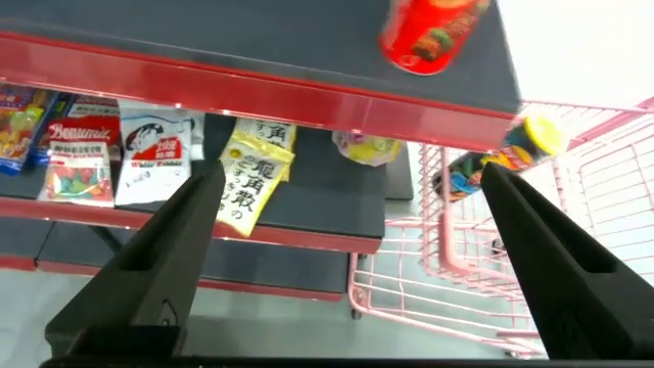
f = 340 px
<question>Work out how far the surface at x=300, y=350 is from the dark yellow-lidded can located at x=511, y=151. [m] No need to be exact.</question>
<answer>0.84</answer>
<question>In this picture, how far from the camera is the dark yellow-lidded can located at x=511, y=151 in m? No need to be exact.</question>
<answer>0.46</answer>
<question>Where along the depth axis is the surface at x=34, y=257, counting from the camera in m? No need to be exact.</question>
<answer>0.91</answer>
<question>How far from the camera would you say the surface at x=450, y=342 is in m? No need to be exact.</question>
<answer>1.10</answer>
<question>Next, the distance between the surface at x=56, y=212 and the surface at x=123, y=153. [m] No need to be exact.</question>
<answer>0.16</answer>
